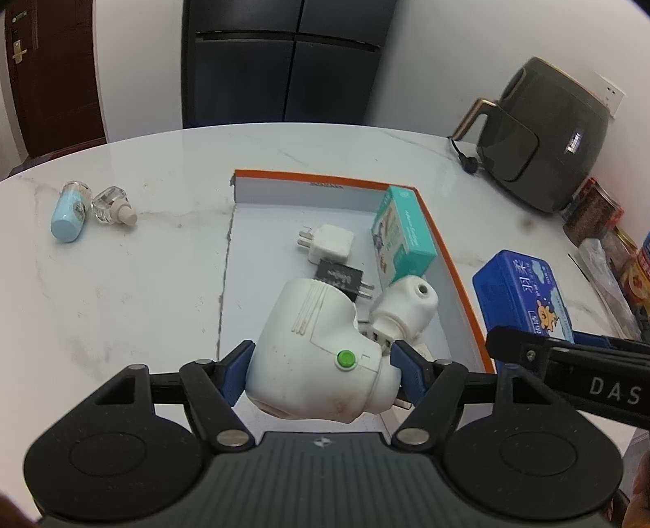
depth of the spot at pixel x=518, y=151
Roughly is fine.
47 cm.
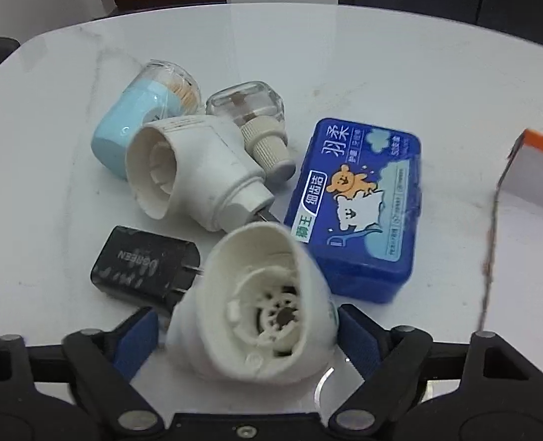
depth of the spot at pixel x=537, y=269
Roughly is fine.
17 cm.
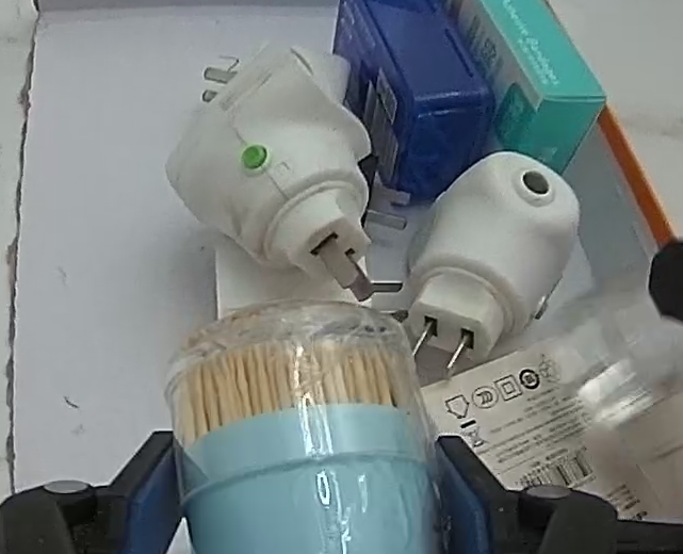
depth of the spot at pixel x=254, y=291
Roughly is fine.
24 cm.
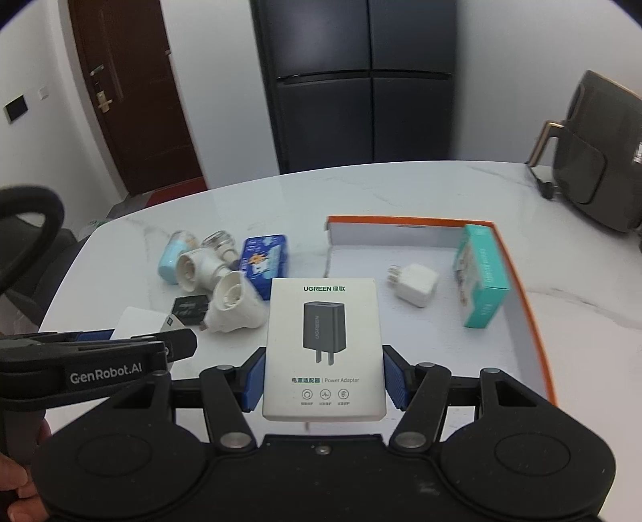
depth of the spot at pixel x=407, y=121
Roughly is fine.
116 cm.
